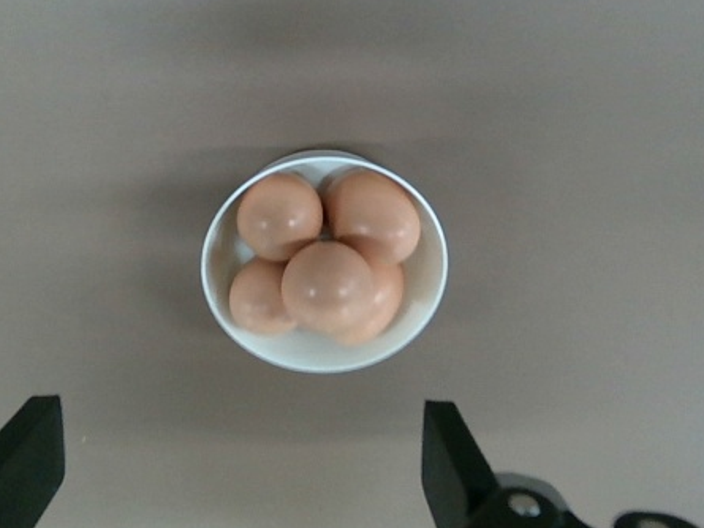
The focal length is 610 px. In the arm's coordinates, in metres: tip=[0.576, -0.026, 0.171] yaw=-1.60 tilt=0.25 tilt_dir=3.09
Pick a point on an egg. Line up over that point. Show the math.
Egg: pixel (279, 218)
Going straight down, the gripper lands at: (263, 223)
Error right in the picture ≈ 0.007 m
Error up in the picture ≈ 0.001 m
Picture right, in the arm's axes = (cos(yaw), sin(yaw)) = (cos(-1.60), sin(-1.60)) = (-0.029, -1.000)
Picture up, in the arm's axes = (-sin(yaw), cos(yaw)) = (1.000, -0.029)
Move = error right × picture right + error up × picture up = 0.007 × (-0.029, -1.000) + 0.001 × (1.000, -0.029) = (0.001, -0.007) m
Target = tip + move = (0.576, -0.026) + (0.001, -0.007) = (0.577, -0.033) m
Length of the move = √(0.001² + (-0.007)²) = 0.007 m
Already lined up (within 0.02 m)? 0.007 < 0.02, so yes
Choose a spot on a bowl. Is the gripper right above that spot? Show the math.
Bowl: pixel (301, 350)
Going straight down, the gripper lands at: (263, 223)
Error right in the picture ≈ 0.017 m
Error up in the picture ≈ -0.082 m
Picture right, in the arm's axes = (cos(yaw), sin(yaw)) = (cos(-1.60), sin(-1.60)) = (-0.029, -1.000)
Picture up, in the arm's axes = (-sin(yaw), cos(yaw)) = (1.000, -0.029)
Move = error right × picture right + error up × picture up = 0.017 × (-0.029, -1.000) + (-0.082) × (1.000, -0.029) = (-0.082, -0.015) m
Target = tip + move = (0.576, -0.026) + (-0.082, -0.015) = (0.494, -0.041) m
Length of the move = √((-0.082)² + (-0.015)²) = 0.083 m
Lined up (within 0.02 m)? 0.083 ≥ 0.02, so no
